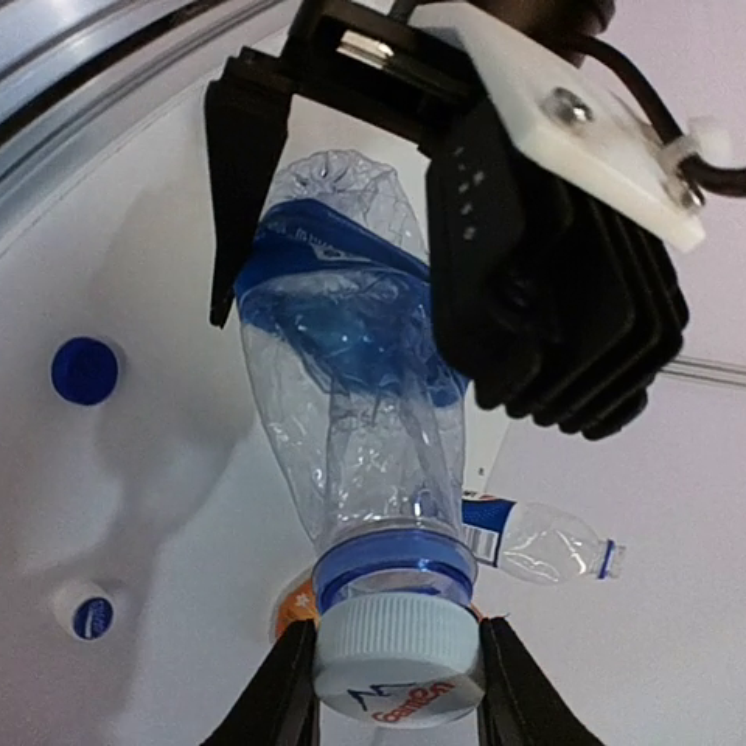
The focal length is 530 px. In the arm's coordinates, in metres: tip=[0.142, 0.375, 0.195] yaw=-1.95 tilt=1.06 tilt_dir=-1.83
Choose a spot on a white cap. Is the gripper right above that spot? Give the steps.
White cap: pixel (397, 655)
Where the gripper would land: (1, 433)
Error right in the picture ≈ -0.013 m (as if seen from straight overhead; perspective puts the point's pixel right of the landing spot)
Error up in the picture ≈ 0.014 m (as if seen from straight overhead; perspective puts the point's pixel below the landing spot)
Picture right, in the arm's axes = (cos(yaw), sin(yaw)) = (cos(-1.95), sin(-1.95)) = (-0.370, -0.929)
Picture up, in the arm's axes = (-sin(yaw), cos(yaw)) = (0.929, -0.370)
Move = error right × picture right + error up × picture up = -0.013 × (-0.370, -0.929) + 0.014 × (0.929, -0.370) = (0.018, 0.007) m
Goal = tip + move = (0.142, 0.375) + (0.018, 0.007) = (0.160, 0.382) m
Distance to move = √(0.018² + 0.007²) = 0.019 m
Lined up (within 0.02 m)? 0.019 < 0.02, so yes
